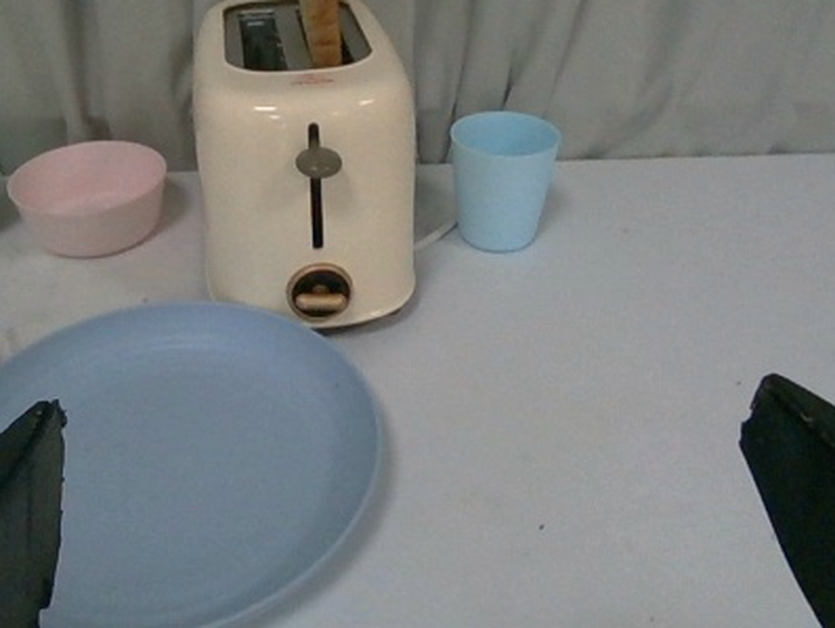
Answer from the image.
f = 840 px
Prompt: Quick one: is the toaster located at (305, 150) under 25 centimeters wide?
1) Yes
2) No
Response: 1

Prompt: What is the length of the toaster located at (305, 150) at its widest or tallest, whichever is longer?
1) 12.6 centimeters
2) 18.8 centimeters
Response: 2

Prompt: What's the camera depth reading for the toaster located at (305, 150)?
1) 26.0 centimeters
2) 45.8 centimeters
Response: 2

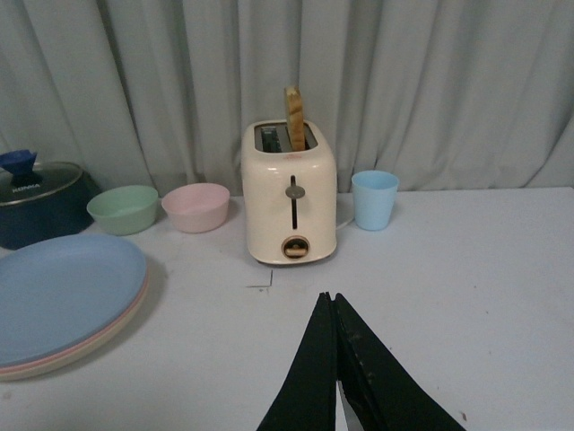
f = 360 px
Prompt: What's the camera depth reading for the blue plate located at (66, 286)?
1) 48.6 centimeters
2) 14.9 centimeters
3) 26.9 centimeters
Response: 1

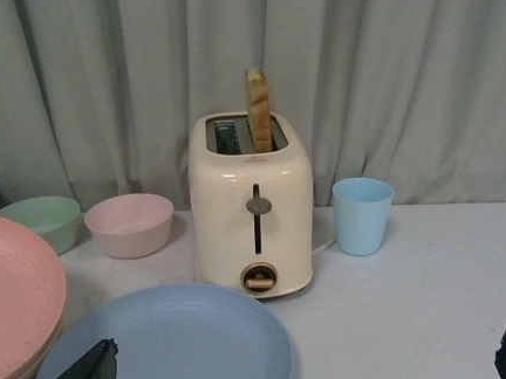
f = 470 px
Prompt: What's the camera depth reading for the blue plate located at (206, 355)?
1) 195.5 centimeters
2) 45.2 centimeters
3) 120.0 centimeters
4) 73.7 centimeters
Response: 2

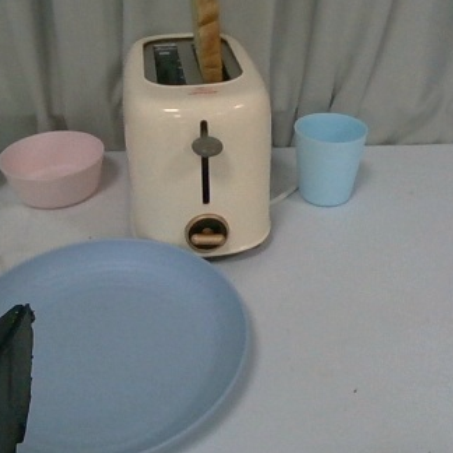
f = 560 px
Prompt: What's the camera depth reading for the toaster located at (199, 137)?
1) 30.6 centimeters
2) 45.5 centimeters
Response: 2

